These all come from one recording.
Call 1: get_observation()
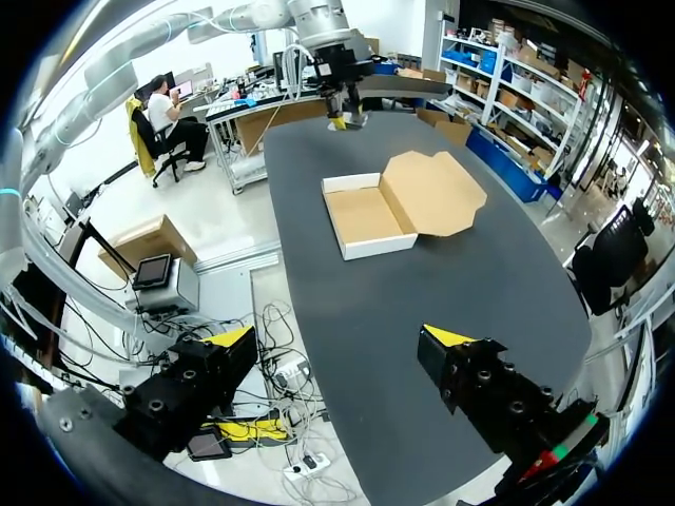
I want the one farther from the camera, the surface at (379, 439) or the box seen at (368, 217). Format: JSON {"estimate": "box seen at (368, 217)"}
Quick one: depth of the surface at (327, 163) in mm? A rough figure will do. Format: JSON {"estimate_mm": 590}
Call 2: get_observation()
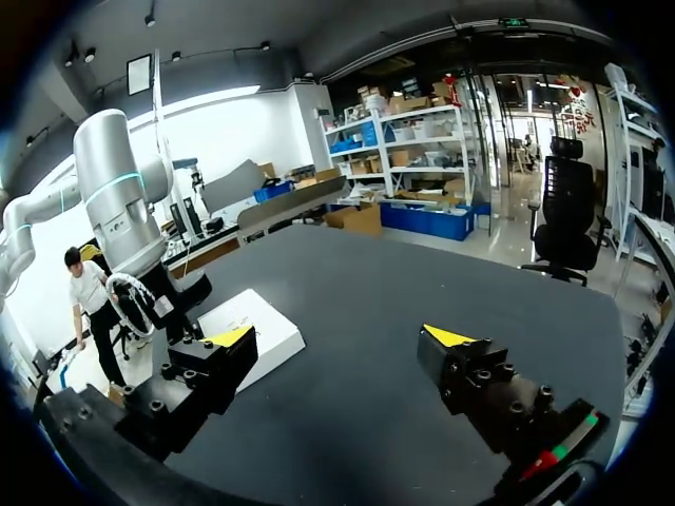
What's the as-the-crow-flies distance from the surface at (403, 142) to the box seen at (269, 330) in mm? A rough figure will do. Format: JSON {"estimate_mm": 2810}
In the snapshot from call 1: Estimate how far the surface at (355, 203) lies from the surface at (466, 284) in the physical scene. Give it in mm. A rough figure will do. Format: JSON {"estimate_mm": 297}
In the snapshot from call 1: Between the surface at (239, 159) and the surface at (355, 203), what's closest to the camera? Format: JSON {"estimate": "surface at (355, 203)"}
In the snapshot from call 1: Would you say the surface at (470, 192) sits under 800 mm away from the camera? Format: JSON {"estimate": true}
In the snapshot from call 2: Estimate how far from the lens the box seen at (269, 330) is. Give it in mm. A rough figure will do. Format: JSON {"estimate_mm": 319}
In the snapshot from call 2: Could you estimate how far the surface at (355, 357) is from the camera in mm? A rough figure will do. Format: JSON {"estimate_mm": 289}
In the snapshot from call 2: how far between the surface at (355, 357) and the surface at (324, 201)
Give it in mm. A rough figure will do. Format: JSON {"estimate_mm": 2358}
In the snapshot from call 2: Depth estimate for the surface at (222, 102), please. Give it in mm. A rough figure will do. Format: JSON {"estimate_mm": 2575}
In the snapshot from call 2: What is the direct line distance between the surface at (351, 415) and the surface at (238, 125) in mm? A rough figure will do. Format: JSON {"estimate_mm": 3857}
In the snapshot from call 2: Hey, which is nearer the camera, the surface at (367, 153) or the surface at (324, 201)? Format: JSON {"estimate": "surface at (324, 201)"}
